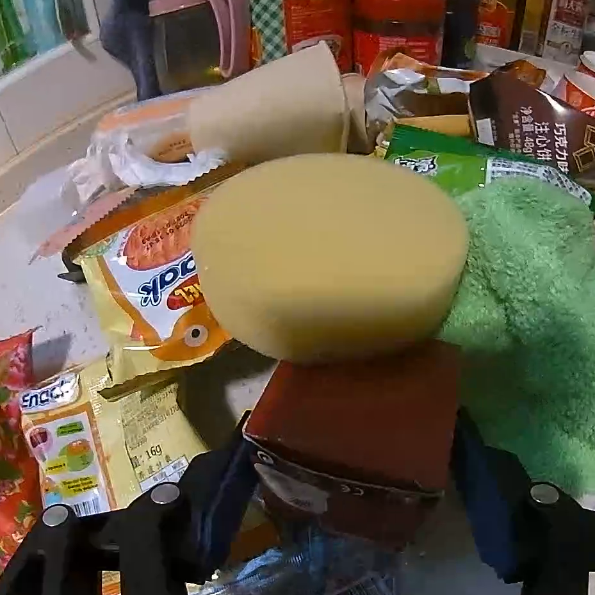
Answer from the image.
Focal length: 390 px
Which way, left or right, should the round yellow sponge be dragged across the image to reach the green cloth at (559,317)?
Right.
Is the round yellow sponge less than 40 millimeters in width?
No.
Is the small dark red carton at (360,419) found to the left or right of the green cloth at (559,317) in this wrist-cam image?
Left.
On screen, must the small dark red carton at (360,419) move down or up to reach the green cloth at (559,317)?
Up.
